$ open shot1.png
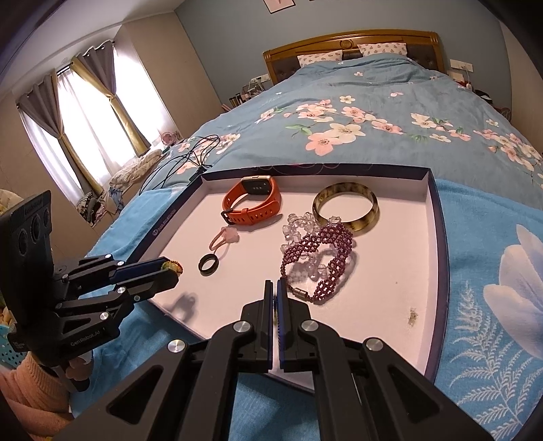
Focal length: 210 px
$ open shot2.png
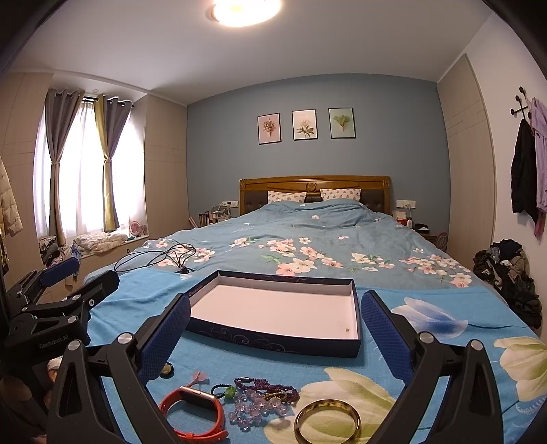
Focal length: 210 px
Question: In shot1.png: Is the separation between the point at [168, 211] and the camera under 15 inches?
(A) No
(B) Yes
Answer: (B)

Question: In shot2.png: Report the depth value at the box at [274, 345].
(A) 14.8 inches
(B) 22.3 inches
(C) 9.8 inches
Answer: (C)

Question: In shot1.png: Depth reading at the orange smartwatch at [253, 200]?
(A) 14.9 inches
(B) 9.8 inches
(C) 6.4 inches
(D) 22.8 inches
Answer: (B)

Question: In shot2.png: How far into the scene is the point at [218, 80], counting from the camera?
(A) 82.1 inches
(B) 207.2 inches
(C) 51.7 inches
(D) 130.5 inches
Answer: (A)

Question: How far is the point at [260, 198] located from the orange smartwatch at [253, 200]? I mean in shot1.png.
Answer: 0.4 inches

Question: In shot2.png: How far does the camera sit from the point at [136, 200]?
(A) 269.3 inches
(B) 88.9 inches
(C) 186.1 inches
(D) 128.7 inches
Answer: (B)

